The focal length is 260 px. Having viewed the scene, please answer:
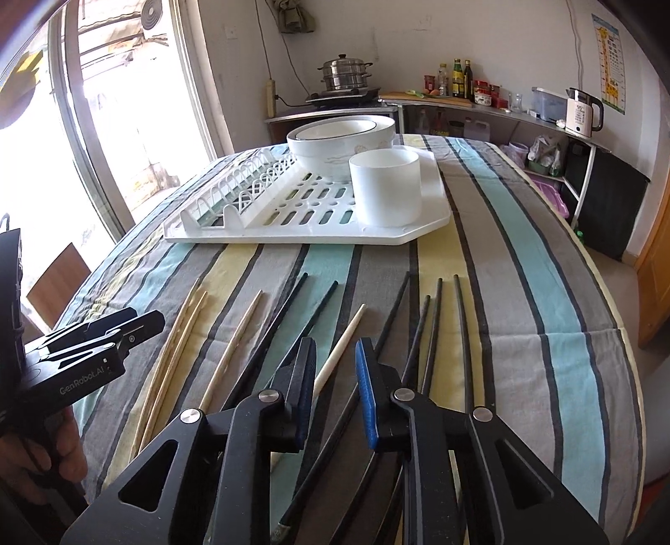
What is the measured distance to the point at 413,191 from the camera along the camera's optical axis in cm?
21.5

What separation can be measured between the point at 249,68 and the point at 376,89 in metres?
0.692

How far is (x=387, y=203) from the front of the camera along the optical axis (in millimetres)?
218

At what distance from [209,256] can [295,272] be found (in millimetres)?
116

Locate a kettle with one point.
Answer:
(582, 111)

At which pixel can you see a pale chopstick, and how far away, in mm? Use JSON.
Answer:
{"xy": [348, 331], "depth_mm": 170}

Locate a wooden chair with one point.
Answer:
(55, 285)

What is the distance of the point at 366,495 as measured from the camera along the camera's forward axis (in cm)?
9.8

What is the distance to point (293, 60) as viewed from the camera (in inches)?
46.65

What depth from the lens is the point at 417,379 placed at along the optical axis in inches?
5.61

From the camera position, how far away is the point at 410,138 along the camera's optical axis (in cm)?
48.3

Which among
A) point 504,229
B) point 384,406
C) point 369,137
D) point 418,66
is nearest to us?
point 384,406

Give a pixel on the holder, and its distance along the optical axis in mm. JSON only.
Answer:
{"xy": [385, 189], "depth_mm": 209}

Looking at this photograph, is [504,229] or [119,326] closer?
[119,326]

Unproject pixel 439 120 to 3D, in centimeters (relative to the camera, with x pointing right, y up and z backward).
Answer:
(59.4, 89.8, -114.4)

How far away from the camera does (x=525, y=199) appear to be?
269 mm

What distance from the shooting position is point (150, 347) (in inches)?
7.28

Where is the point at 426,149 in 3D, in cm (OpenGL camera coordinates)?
(17.7, 25.1, -42.3)

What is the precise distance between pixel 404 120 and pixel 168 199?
1.054m

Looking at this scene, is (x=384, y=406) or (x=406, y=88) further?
(x=406, y=88)

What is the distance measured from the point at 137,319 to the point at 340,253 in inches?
7.10
